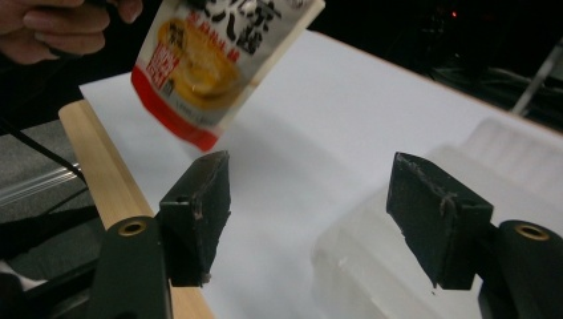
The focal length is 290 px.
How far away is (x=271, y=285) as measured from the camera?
0.26 metres

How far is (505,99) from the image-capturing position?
1654 millimetres

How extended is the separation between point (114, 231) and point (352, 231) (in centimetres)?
20.6

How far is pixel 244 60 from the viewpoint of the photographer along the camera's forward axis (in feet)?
0.65

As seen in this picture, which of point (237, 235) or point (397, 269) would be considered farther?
point (237, 235)

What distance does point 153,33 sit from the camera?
0.22m

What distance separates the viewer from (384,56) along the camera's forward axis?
1.68 metres

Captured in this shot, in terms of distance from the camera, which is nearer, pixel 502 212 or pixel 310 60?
pixel 502 212

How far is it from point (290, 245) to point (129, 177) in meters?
0.22

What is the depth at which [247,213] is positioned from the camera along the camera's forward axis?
1.020 ft

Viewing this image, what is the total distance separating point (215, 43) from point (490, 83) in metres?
2.12

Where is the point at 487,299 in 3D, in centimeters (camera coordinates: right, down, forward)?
(4.5, 3.1, 6.3)

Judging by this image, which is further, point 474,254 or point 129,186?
point 129,186

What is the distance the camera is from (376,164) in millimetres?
367

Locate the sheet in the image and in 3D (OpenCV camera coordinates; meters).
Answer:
[332, 113], at (0.080, -0.070, 0.447)

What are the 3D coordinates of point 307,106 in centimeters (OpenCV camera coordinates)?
(4.2, -8.3, 46.1)

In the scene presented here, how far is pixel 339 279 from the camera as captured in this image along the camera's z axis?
181 millimetres

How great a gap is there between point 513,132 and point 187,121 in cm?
29.7

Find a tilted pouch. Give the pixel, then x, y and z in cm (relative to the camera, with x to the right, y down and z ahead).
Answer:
[213, 60], at (-4.8, -6.9, 20.2)
